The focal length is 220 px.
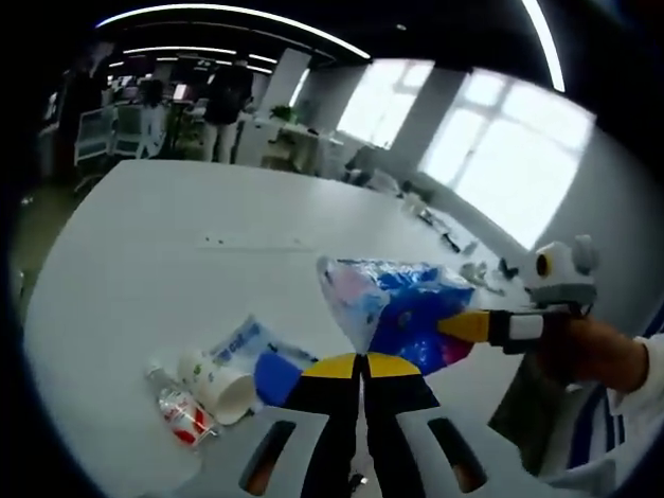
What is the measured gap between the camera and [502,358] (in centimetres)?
45.2

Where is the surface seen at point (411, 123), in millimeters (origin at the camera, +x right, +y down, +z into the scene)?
(1066, -1781, 2655)

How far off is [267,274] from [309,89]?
6.232 m

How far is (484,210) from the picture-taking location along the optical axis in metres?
1.962

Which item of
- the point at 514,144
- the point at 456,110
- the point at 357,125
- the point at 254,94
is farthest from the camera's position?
the point at 254,94

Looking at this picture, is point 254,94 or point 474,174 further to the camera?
point 254,94

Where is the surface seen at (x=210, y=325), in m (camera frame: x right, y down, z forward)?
(-0.193, 0.115, 0.298)

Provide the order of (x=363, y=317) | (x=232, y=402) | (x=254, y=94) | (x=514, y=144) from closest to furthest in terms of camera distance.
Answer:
(x=363, y=317)
(x=232, y=402)
(x=514, y=144)
(x=254, y=94)

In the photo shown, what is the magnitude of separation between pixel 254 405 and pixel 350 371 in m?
0.222

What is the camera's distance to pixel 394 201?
1337 mm

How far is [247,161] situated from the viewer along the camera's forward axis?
278.4 centimetres

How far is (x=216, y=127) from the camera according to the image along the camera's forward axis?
210.8 centimetres

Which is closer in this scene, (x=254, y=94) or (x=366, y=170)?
(x=366, y=170)

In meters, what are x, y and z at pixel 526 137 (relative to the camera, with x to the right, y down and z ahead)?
(1.984, -1.225, 1.452)

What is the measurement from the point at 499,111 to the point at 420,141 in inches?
45.38

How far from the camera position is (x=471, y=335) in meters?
0.155

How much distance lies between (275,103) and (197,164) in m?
4.959

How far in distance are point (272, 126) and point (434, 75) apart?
240.9cm

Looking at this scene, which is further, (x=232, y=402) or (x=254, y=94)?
(x=254, y=94)

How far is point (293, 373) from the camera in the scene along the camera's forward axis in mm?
281

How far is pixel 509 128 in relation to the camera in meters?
1.594

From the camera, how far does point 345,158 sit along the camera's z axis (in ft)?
11.228

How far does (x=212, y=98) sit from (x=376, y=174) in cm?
200.9
